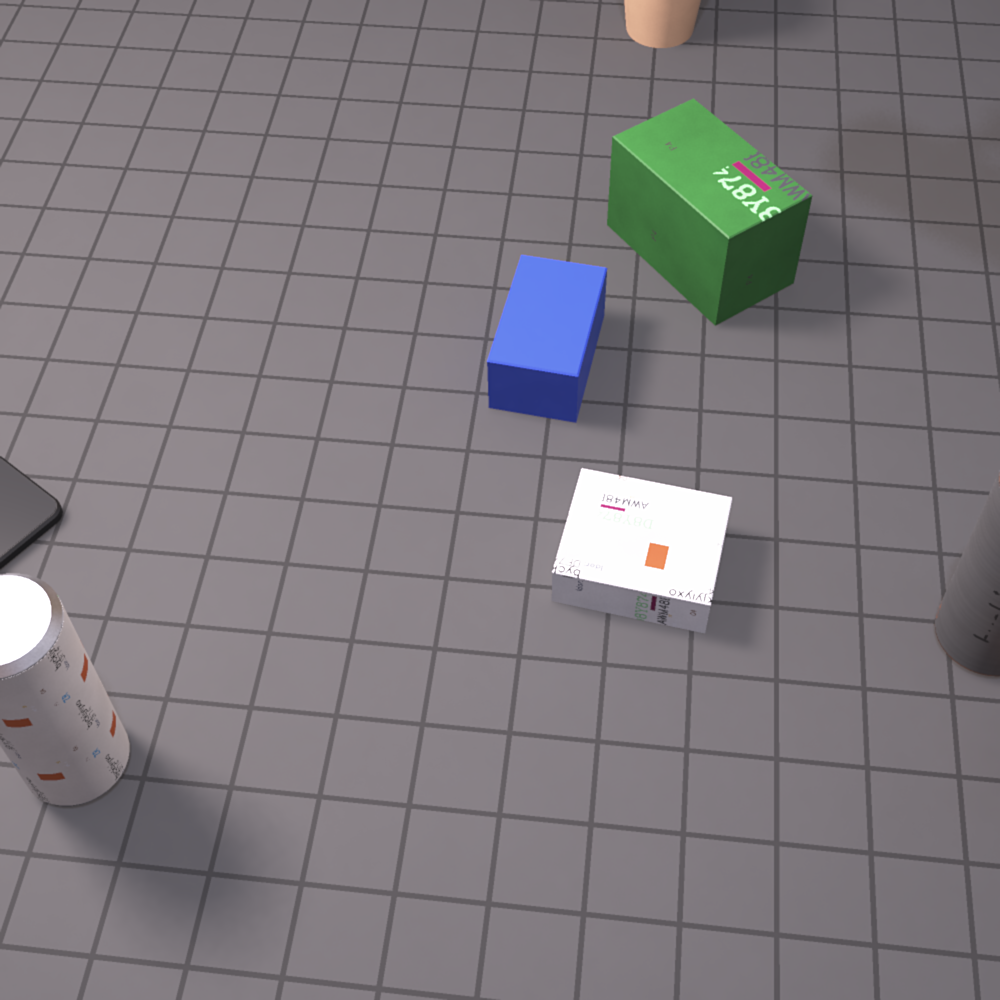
[INFO] the can at pixel (53, 700) distance from viewpoint (inches): 24
[INFO] depth at the block at pixel (547, 338) (inches): 32
[INFO] distance between the box at pixel (706, 210) and the block at pixel (547, 338) (inches): 5
[INFO] the box at pixel (706, 210) depth value (inches): 33
[INFO] Euclidean distance the can at pixel (53, 700) to the point at (540, 511) (inches): 12
